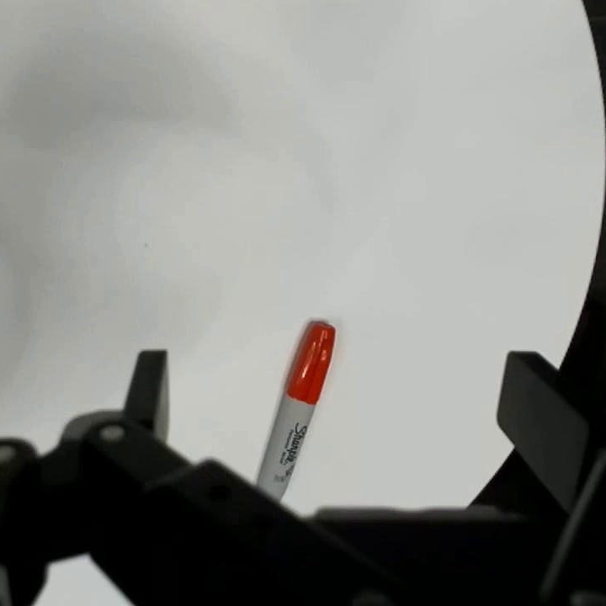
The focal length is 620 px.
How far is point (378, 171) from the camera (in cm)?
36.7
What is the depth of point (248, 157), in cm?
34.5
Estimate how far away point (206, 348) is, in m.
0.381
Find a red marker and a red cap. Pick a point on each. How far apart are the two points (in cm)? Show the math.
Red marker: pixel (300, 398), depth: about 39.1 cm
Red cap: pixel (315, 348), depth: about 38.5 cm
Difference in the image plane: about 3.4 cm
Depth difference = 39.1 - 38.5 = 0.6 cm
Total distance = sqrt(difference in the image plane^2 + depth difference^2) = sqrt(3.4^2 + 0.6^2) = 3.5 cm
